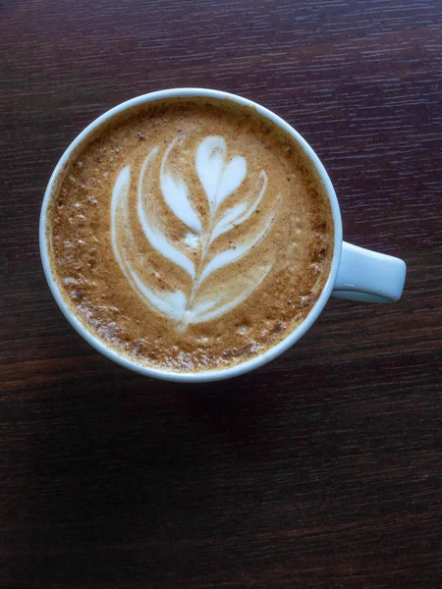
[request] How far off is the white ceramic cup seen at (340, 280) from whoever took this picture? (in inches)
[reply] 12.7 in
[request] hey which is further back, the coffee in cup seen at (190, 234) or the point at (418, 182)
[reply] The point at (418, 182)
[request] In the actual world, the white ceramic cup seen at (340, 280) is how far from the cup handle seen at (368, 276)? (in inches)
[reply] 0.4 in
[request] does the cup handle seen at (368, 276) sit further than 6 in away from the lens
Return a boolean.
[reply] True
[request] Report the point-to-point distance between the point at (326, 285) and the coffee in cup seen at (190, 234). (in inches)
[reply] 1.9 in
[request] Tell me the distance between the camera and the point at (395, 469). (in inches)
[reply] 14.5 in
[request] How far is the point at (111, 131) from me, looking through this camera? (in inches)
[reply] 13.0 in
